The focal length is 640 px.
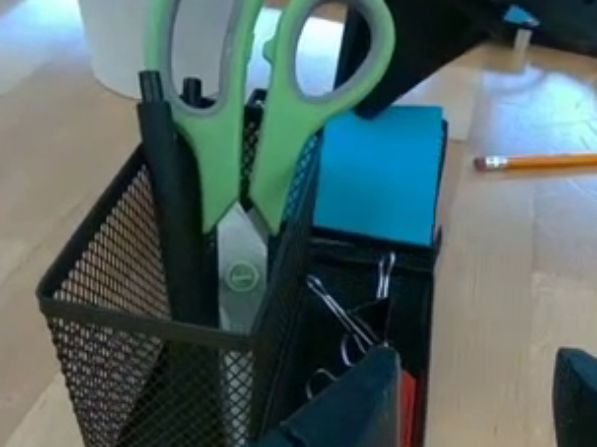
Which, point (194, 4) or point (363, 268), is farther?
point (194, 4)

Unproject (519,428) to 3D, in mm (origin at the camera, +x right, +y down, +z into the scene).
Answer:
(93, 87, 254)

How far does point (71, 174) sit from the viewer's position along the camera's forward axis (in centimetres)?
37.4

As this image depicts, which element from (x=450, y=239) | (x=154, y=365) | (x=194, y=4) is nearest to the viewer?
(x=154, y=365)

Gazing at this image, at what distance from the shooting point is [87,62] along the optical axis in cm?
47.8

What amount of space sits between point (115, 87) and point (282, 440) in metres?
0.403

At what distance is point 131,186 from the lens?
19.4cm

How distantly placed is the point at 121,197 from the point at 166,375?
0.051 metres

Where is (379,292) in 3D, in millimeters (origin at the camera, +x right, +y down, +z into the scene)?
(36, 30, 277)

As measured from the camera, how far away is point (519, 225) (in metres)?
0.364

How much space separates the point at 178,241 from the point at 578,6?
173 mm

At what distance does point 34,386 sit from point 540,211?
28.3 cm

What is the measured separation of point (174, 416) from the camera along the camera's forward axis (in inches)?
7.53

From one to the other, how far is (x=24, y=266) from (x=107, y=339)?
164 millimetres

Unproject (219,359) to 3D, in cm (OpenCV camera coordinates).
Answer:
(-2.0, 3.5, 16.9)

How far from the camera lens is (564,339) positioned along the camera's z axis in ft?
0.968

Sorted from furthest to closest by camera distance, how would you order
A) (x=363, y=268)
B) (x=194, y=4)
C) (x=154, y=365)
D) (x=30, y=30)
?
(x=30, y=30) → (x=194, y=4) → (x=363, y=268) → (x=154, y=365)

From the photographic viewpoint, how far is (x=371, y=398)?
8.1 cm

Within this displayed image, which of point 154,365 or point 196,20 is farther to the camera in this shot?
point 196,20

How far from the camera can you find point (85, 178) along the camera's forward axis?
0.373 m

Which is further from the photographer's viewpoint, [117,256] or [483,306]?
[483,306]

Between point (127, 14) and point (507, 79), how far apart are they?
0.949 ft

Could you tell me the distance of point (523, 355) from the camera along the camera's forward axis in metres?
0.286
